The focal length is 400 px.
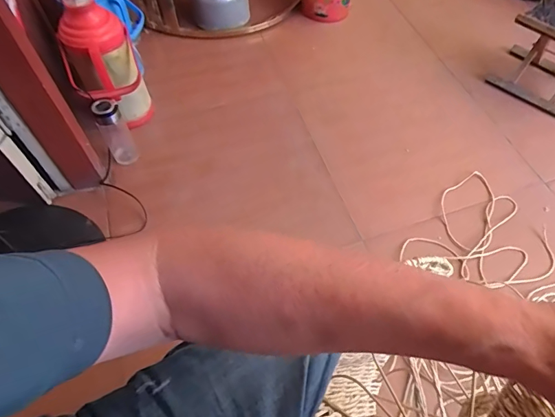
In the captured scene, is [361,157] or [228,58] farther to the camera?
[228,58]

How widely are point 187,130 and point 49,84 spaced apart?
39.8cm

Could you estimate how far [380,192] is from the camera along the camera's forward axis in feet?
3.652

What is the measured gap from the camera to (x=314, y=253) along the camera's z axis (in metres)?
0.259

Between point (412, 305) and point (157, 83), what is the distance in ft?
4.011

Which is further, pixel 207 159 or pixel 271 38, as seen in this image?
pixel 271 38

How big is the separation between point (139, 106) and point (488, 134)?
3.397 feet

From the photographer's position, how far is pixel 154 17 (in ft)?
4.768

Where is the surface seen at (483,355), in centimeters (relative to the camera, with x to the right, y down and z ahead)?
(11.0, 7.8, 20.6)

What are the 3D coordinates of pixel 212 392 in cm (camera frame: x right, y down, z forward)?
(-6.5, 18.9, 43.0)

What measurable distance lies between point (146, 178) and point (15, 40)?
0.436m

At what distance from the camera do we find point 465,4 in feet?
5.511

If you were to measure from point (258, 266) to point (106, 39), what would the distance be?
91.7cm

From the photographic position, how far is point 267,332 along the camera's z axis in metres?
0.267

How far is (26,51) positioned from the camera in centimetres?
76.4

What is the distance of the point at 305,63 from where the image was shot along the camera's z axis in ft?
4.299

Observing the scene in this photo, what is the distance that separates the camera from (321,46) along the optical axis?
1.375 metres

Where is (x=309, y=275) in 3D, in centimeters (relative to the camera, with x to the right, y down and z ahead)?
(2.0, 4.1, 24.9)

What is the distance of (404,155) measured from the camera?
3.782 ft

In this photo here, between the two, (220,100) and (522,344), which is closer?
(522,344)

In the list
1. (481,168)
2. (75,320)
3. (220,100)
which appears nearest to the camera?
(75,320)

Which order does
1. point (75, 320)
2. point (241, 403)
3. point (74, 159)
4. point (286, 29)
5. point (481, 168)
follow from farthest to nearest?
point (286, 29) > point (481, 168) > point (74, 159) > point (241, 403) > point (75, 320)

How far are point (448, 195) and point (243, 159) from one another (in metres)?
0.603
